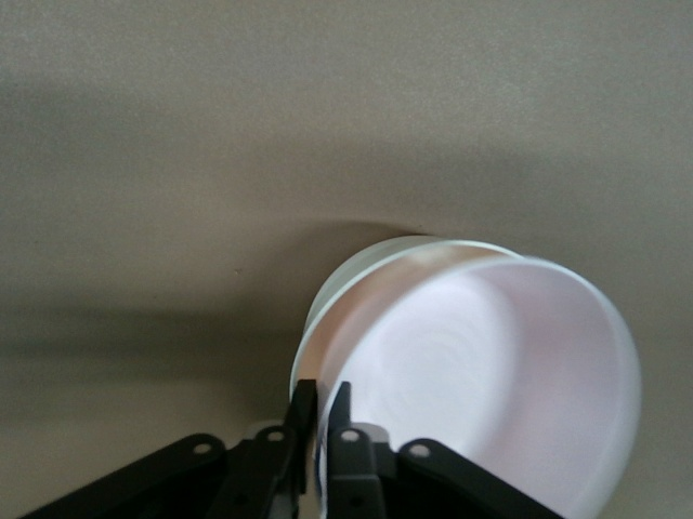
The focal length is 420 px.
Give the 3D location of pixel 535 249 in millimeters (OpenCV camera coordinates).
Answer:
(91, -7, 205)

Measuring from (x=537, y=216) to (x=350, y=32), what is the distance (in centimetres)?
11.8

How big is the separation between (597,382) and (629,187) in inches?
3.79

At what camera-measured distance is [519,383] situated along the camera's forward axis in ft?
0.643

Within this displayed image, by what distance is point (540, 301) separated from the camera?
0.595 feet

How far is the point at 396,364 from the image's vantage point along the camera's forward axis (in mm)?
186

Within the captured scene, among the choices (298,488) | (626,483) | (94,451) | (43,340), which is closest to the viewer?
(298,488)

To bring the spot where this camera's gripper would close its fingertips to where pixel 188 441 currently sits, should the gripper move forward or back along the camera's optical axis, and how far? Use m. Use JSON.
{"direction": "back", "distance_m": 0.052}

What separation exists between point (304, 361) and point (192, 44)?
0.127 m

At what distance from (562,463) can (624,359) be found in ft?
0.179

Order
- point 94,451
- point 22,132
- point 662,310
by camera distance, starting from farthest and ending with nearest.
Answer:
point 662,310
point 94,451
point 22,132

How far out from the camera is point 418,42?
162 millimetres

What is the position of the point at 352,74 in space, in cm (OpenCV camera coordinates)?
(0.1, -7.3, 16.1)

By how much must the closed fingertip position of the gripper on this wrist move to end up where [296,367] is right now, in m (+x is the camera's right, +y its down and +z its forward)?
(-0.011, -0.020, 0.006)

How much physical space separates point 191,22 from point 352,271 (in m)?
0.106

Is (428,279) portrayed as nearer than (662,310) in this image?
Yes

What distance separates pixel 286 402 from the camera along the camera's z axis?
0.205 meters

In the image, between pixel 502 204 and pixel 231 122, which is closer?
pixel 231 122

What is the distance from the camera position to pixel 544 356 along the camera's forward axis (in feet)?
0.621

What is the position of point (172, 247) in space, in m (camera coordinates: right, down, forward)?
(-0.072, -0.007, 0.170)

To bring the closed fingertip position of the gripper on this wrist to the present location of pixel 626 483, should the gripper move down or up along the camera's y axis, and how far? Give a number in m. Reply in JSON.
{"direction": "down", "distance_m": 0.088}

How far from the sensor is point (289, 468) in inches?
4.14

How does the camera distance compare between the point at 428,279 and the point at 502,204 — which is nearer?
the point at 428,279

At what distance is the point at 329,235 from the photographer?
0.595ft

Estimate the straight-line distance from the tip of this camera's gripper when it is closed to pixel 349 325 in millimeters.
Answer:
39

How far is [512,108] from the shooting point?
179mm

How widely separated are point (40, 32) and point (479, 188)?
6.81 inches
